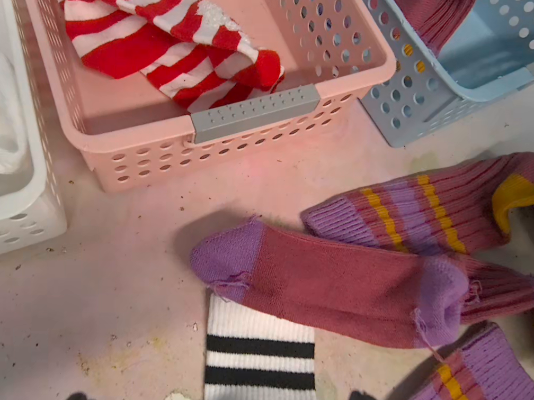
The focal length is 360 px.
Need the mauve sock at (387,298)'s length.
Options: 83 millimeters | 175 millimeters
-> 175 millimeters
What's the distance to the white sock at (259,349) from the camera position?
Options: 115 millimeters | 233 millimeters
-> 233 millimeters
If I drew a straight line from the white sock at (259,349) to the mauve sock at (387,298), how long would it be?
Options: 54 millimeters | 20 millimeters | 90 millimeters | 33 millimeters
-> 90 millimeters
